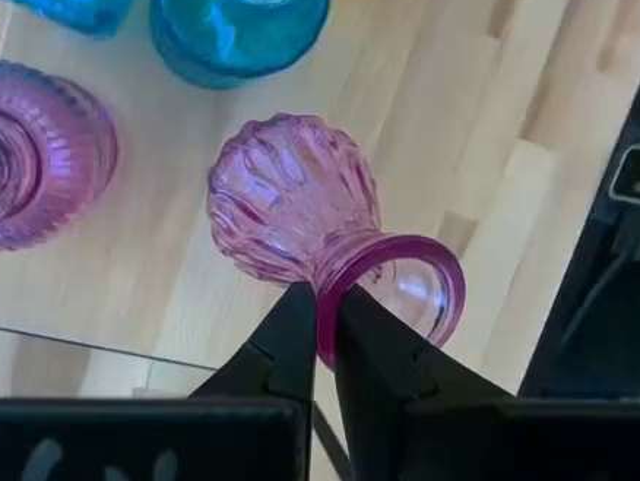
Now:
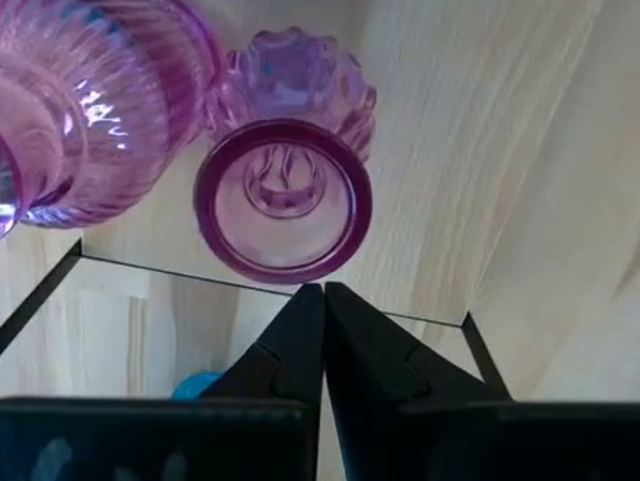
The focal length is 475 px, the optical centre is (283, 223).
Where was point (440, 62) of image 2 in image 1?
hidden
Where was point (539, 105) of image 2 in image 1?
hidden
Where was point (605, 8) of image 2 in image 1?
[384, 147]
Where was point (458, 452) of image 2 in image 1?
on the gripper
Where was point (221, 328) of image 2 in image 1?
hidden
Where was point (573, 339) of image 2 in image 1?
hidden
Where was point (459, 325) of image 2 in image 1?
hidden
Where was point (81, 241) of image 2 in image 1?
out of view
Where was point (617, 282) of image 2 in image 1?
hidden
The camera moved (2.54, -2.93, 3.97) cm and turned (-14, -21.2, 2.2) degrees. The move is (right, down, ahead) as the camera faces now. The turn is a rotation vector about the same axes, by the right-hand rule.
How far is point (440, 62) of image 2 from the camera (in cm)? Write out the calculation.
In image 1: hidden, so can't triangulate
Estimated depth ≈ 18.8 cm
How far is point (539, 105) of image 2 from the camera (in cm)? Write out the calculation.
In image 1: hidden, so can't triangulate
Estimated depth ≈ 19.4 cm
